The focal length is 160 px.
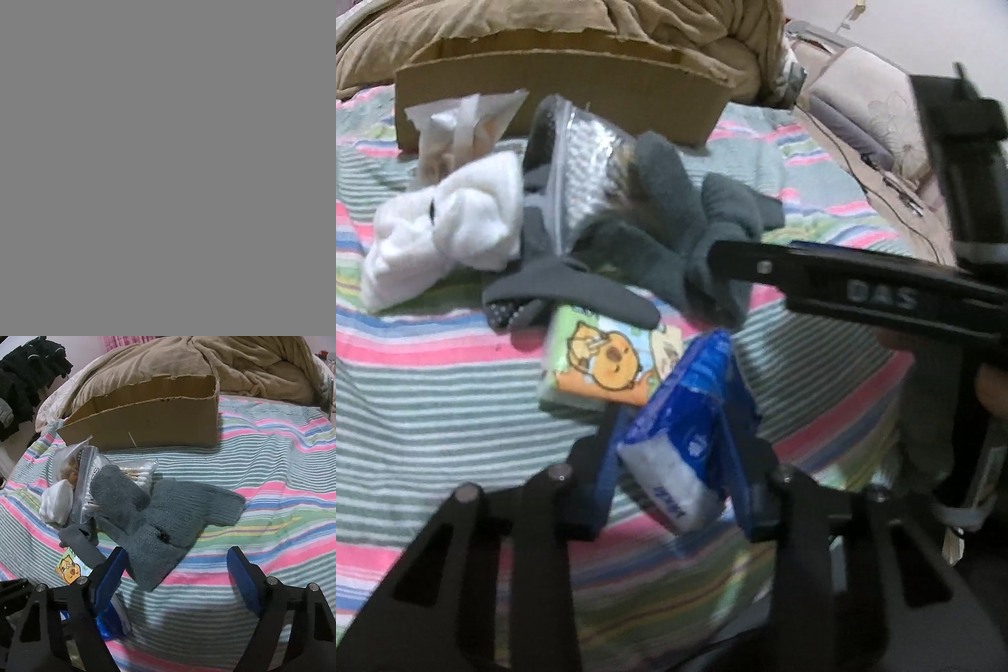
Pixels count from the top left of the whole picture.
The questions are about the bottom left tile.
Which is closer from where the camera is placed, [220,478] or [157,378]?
[220,478]

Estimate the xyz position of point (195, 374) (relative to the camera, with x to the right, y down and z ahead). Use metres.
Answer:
(0.075, -0.380, 0.345)

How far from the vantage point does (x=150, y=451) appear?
20.0 cm

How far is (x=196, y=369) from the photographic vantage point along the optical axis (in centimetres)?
33.6

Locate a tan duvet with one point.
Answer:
(205,364)

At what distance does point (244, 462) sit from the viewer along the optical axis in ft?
0.514

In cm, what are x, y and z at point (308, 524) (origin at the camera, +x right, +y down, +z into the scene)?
(12.3, 1.8, 9.9)

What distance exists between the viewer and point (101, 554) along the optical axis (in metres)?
0.154

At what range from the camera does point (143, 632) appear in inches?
4.16

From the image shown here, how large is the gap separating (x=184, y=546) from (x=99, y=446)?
197mm

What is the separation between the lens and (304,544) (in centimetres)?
8.9

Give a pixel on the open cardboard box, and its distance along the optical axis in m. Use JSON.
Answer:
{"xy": [153, 416], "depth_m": 0.161}

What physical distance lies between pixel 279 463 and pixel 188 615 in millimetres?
171

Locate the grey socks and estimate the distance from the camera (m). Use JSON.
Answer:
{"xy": [158, 517], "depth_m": 0.122}

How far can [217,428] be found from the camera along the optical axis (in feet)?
0.524

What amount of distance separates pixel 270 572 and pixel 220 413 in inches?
9.99

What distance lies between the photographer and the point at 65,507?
15.7 cm

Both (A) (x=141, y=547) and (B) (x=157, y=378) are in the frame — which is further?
(B) (x=157, y=378)

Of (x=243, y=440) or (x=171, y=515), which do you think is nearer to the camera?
(x=171, y=515)

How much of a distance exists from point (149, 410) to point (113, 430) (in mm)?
64
